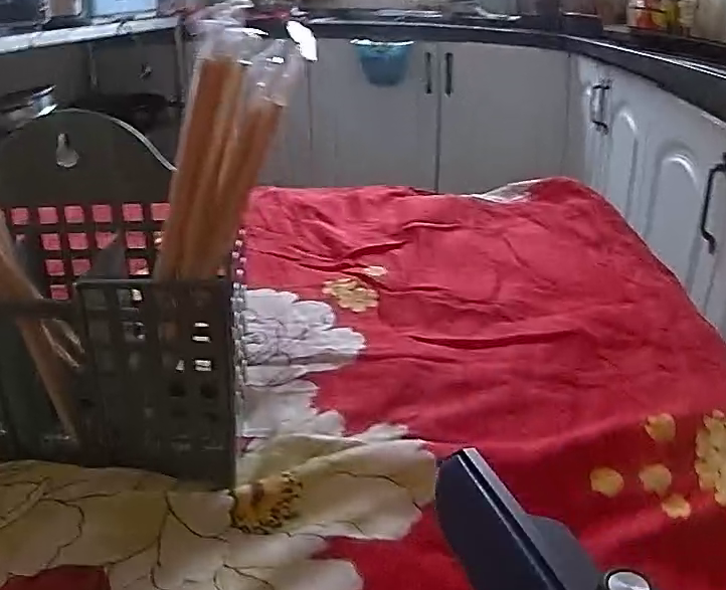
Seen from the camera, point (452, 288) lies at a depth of 446mm.
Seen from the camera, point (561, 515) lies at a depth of 256mm.
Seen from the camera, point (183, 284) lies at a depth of 226mm.
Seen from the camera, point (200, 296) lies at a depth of 228mm.
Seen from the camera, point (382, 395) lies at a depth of 331mm.
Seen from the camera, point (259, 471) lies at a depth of 275mm.
